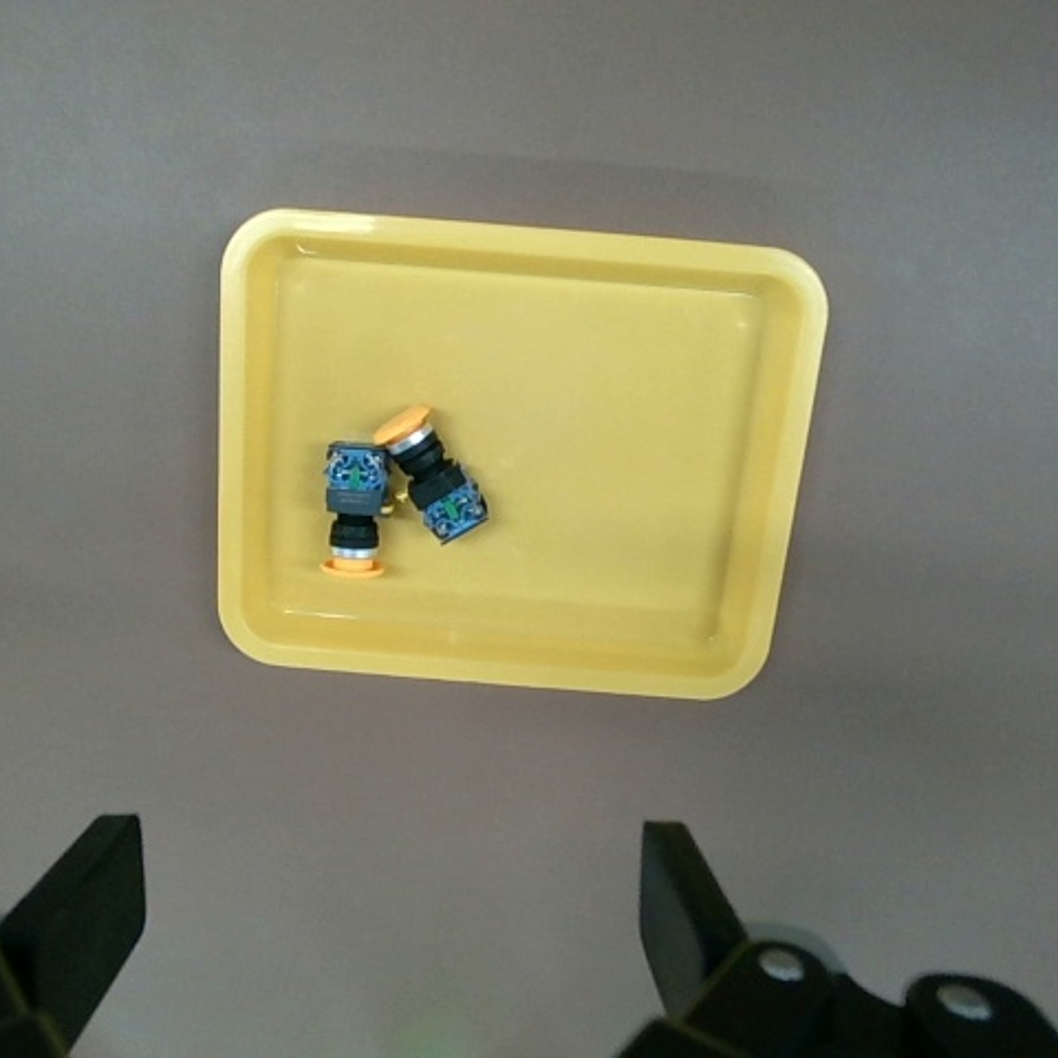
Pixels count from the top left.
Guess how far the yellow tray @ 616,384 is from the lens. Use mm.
505 mm from the camera.
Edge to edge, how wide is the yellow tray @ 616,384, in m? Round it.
roughly 0.33 m
